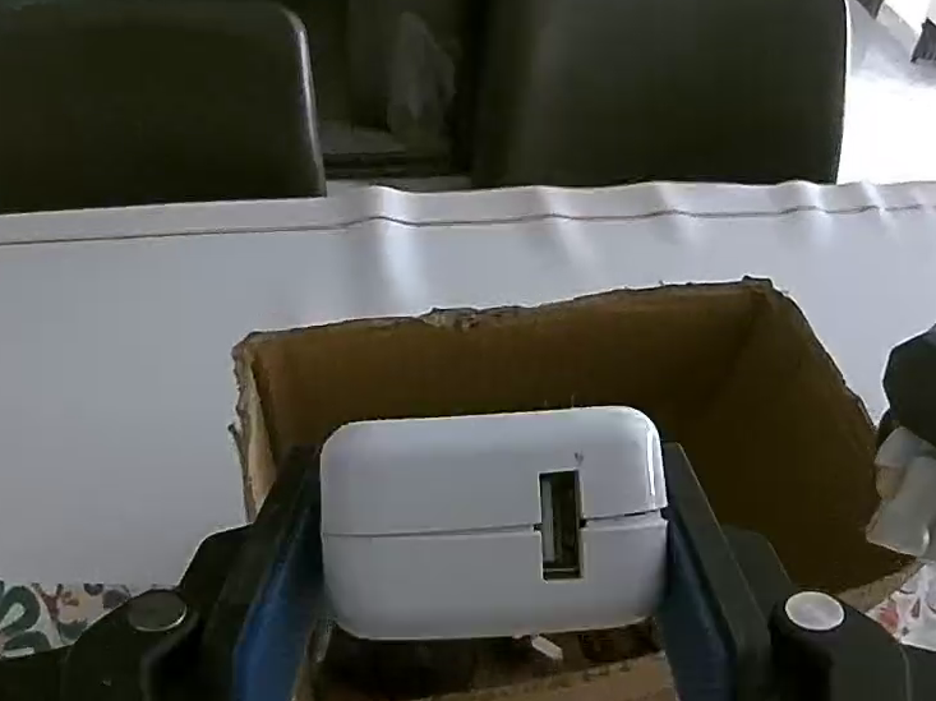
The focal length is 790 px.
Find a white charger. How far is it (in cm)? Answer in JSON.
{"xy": [474, 525], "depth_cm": 8.6}
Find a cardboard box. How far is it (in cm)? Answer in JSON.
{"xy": [736, 381], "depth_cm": 37.2}
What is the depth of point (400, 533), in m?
0.09
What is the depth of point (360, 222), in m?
0.56
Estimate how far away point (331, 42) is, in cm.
203.8
